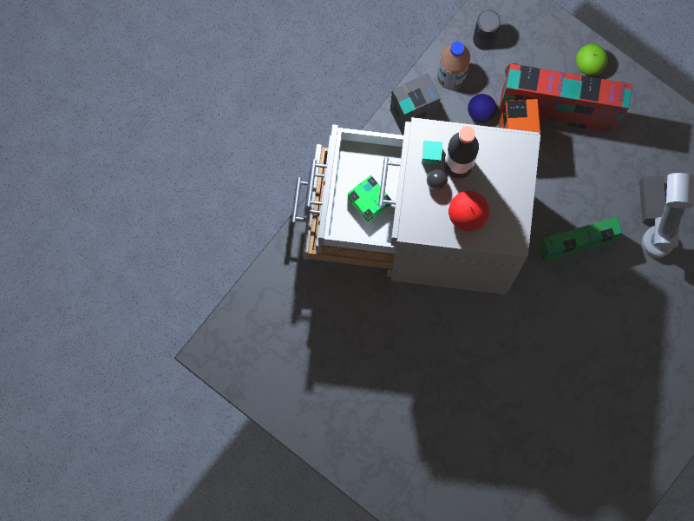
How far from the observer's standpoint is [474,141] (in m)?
3.15

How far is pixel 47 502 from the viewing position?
14.806 ft

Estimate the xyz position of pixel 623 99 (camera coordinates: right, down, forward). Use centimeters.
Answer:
(60.8, -35.4, 358.0)

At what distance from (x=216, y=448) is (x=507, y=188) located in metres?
1.57

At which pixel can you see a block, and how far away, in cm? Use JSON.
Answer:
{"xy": [432, 152], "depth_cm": 328.0}

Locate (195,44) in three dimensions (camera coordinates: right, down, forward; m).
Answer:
(-0.444, -0.632, 4.773)

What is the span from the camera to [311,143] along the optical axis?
4.71 m

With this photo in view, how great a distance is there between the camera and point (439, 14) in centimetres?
479.2

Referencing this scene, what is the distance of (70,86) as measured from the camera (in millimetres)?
4748

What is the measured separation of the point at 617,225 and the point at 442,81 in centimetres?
52.4

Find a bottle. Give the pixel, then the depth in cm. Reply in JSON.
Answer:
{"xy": [453, 66], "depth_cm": 364.6}

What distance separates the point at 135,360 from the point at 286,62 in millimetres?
975

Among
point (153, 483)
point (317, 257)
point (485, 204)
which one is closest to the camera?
point (485, 204)

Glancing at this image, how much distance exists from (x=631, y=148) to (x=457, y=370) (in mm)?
658

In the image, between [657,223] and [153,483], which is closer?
[657,223]

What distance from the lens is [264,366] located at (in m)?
3.67

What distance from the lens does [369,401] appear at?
3.65 metres

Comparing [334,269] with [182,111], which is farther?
[182,111]

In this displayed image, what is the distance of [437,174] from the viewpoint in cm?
326.7
